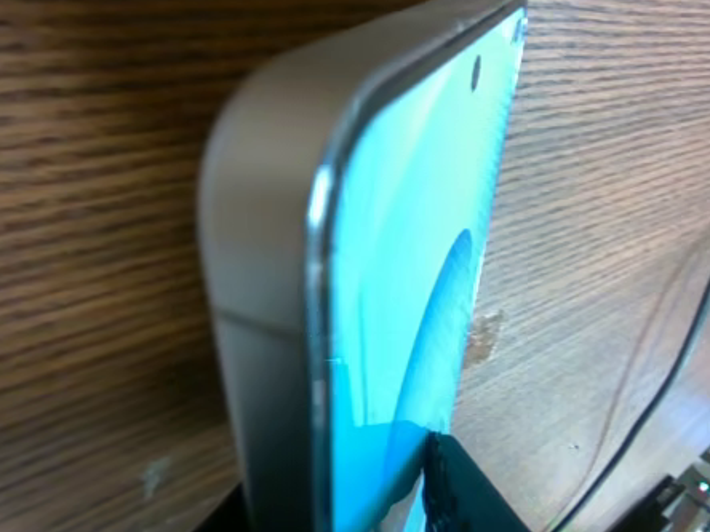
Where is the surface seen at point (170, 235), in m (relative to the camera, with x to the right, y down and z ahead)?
(-0.024, -0.004, 0.069)

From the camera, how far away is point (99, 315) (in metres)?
0.068

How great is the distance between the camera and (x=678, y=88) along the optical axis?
0.433ft

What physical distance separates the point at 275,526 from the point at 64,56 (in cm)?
5.6

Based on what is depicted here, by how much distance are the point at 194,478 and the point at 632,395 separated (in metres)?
0.235

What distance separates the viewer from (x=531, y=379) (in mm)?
166

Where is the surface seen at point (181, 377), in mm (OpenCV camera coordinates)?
(-27, 17, 81)

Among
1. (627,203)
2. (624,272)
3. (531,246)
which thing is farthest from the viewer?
(624,272)

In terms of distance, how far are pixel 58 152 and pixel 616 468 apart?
36.6cm

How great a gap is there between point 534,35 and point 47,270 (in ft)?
0.279

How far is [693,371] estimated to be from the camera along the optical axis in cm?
32.2

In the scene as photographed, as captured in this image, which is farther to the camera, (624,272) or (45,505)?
(624,272)

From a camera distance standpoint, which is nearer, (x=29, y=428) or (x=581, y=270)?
(x=29, y=428)

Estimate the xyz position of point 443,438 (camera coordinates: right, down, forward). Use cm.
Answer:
(1.5, 2.9, 8.7)

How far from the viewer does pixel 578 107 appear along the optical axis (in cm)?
11.0

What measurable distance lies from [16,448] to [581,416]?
0.689 ft

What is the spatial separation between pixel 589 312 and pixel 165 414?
13.8cm

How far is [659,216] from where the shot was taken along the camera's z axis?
0.165 m

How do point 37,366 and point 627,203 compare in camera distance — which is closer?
point 37,366

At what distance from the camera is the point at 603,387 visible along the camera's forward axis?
21.9 centimetres

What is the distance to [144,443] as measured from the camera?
8.3 centimetres

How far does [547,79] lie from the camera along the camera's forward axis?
9.9 centimetres

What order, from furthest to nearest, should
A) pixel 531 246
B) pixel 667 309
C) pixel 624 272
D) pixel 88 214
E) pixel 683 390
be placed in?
pixel 683 390
pixel 667 309
pixel 624 272
pixel 531 246
pixel 88 214
